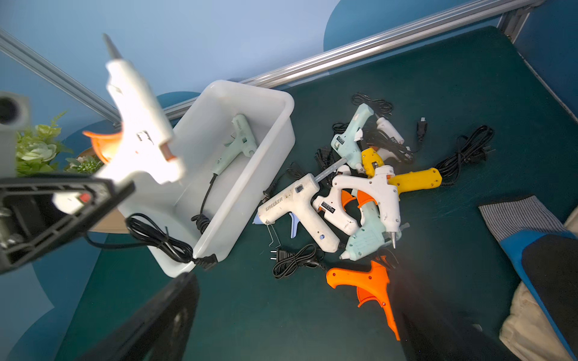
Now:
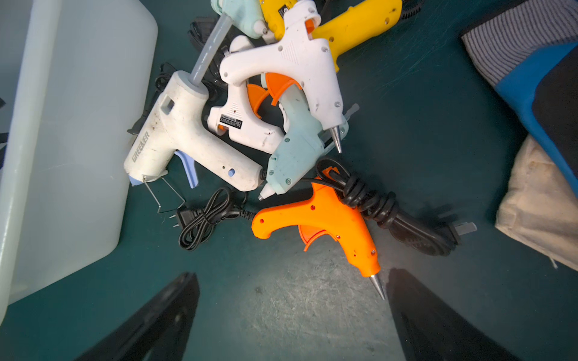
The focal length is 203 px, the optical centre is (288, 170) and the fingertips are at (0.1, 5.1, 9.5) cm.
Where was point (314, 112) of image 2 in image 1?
[383, 220]
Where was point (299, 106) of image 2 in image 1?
[372, 213]
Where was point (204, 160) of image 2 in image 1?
[307, 224]
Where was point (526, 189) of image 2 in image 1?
[520, 317]
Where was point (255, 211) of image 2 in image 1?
[327, 267]
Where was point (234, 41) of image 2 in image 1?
[341, 166]
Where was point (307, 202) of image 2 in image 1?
[366, 273]
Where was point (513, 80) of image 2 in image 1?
[509, 242]
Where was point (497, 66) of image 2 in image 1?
[500, 230]
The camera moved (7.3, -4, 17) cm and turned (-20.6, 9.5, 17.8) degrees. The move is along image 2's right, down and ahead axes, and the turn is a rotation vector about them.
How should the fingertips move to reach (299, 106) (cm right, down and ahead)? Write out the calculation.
Same point in image 1: (372, 213)
Lens distortion: small
Without the rotation = (372, 213) rotated by (20.6, -9.5, -17.8) degrees = (333, 118)
Shift in x = 333 - 299 = 34 px
Pixels from centre = 333 - 288 = 45 px
Depth = (focal length * move right - pixels from centre * move ahead) / shift = (203 * 7.3 - 45 * 17) / 34 = (1481.9 - 765) / 34 = 716.9 / 34 = 21.1 cm
Right of the camera ≈ 1.0 cm
Down from the camera ≈ -6.2 cm
From the fingertips = (right, down, depth) - fingertips = (1.0, -6.2, 21.1) - (0.1, 5.1, 9.5) = (0.9, -11.3, 11.6) cm
Between the fingers? no
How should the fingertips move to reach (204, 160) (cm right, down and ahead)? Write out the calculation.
Same point in image 1: (307, 224)
Lens distortion: small
Without the rotation = (307, 224) rotated by (20.6, -9.5, -17.8) degrees = (277, 148)
Shift in x = 277 - 204 = 73 px
Pixels from centre = 277 - 288 = -11 px
Depth = (focal length * move right - pixels from centre * move ahead) / shift = (203 * 7.3 - (-11) * 17) / 73 = (1481.9 - (-187)) / 73 = 1668.9 / 73 = 22.9 cm
Right of the camera = (x - centre x) * depth / focal length = (204 - 288) * 22.9 / 203 = -9.5 cm
Down from the camera = (y - centre y) * depth / focal length = (160 - 170) * 22.9 / 203 = -1.1 cm
From the fingertips = (right, down, depth) - fingertips = (-9.5, -1.1, 22.9) - (0.1, 5.1, 9.5) = (-9.6, -6.2, 13.4) cm
Between the fingers? no
